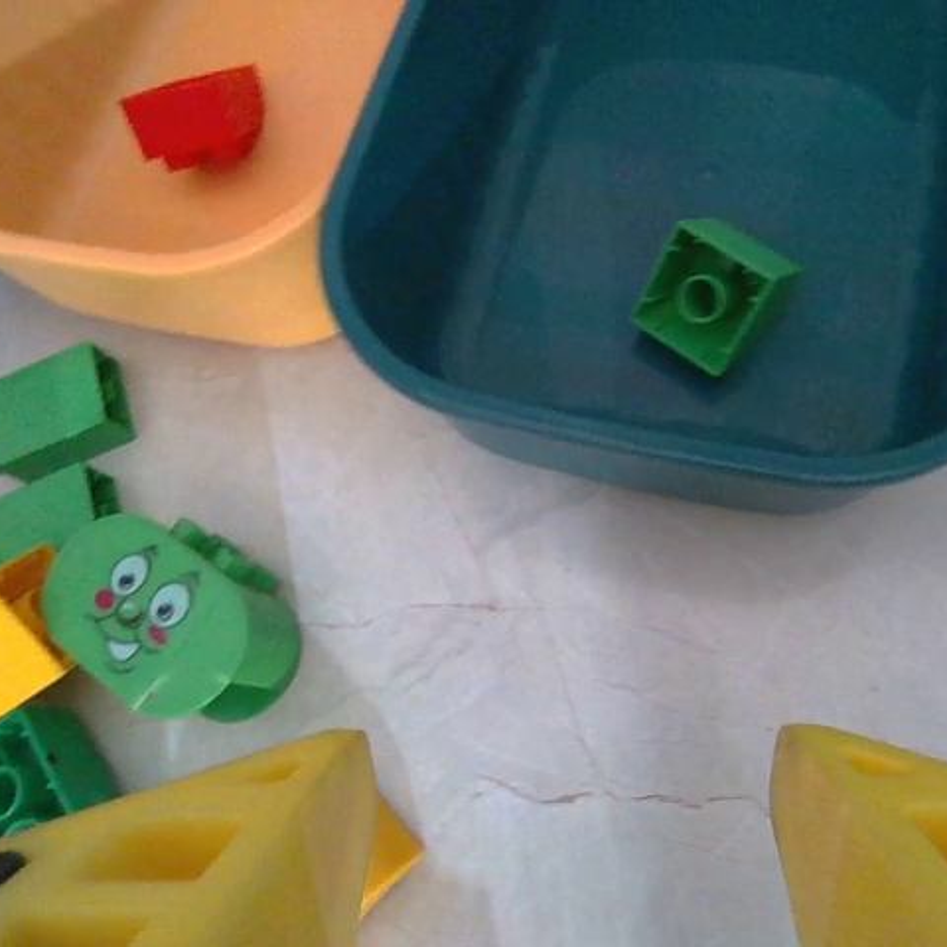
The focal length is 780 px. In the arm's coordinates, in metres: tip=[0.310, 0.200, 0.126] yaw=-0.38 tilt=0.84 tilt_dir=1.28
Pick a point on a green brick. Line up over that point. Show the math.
Green brick: pixel (717, 294)
Spot straight below the gripper: (616, 775)
Gap right in the image ≈ 0.034 m
Gap up in the image ≈ 0.128 m
Image right, in the arm's axes = (cos(yaw), sin(yaw)) = (cos(-0.38), sin(-0.38)) = (0.929, -0.371)
Image up, in the arm's axes = (-sin(yaw), cos(yaw)) = (0.371, 0.929)
Move = gap right × image right + gap up × image up = 0.034 × (0.929, -0.371) + 0.128 × (0.371, 0.929) = (0.079, 0.106) m
New position = tip + move = (0.310, 0.200) + (0.079, 0.106) = (0.389, 0.306) m
Length of the move = √(0.079² + 0.106²) = 0.132 m
Lined up before moving (within 0.02 m)? 0.132 ≥ 0.02, so no
